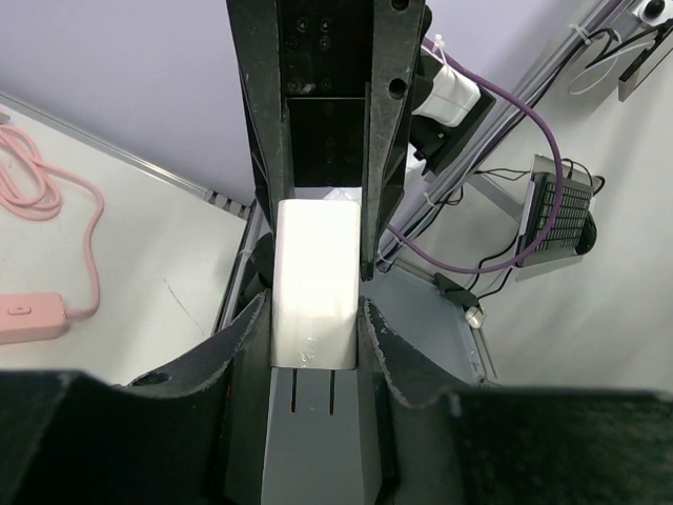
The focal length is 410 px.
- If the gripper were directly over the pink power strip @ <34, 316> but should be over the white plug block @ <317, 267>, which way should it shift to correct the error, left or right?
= right
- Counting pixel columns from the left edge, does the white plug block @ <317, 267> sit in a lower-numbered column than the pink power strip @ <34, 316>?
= no
